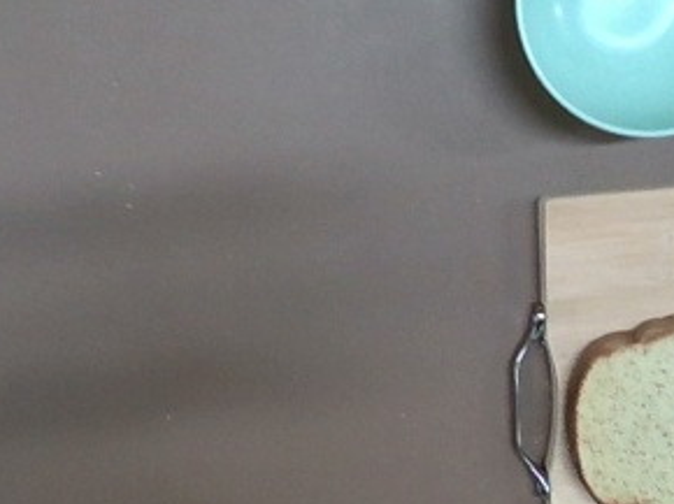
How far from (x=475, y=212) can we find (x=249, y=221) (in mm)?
124

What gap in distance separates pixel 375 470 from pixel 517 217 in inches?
6.63

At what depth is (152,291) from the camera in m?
0.506

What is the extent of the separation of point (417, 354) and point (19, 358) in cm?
23.0

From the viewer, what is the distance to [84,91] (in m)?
0.485

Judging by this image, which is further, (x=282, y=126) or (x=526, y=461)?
(x=526, y=461)

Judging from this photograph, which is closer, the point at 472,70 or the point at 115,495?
the point at 472,70

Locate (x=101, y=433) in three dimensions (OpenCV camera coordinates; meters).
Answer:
(-0.140, 0.107, 0.522)

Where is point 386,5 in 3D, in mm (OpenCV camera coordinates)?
(26, -128, 479)

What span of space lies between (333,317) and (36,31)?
224 mm

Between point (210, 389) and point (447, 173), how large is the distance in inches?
7.17

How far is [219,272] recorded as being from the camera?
50.5cm

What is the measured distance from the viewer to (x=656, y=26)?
18.51 inches

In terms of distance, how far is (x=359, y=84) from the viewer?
486 millimetres

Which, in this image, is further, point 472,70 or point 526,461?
point 526,461

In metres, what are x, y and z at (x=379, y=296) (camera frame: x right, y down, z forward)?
(0.024, 0.025, 0.508)

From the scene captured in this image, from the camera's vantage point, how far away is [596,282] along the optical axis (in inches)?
19.59

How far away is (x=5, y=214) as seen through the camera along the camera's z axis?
1.631ft

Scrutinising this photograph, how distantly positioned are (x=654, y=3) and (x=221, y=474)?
1.150 ft

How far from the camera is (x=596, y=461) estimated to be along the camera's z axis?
499mm

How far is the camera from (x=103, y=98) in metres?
0.486
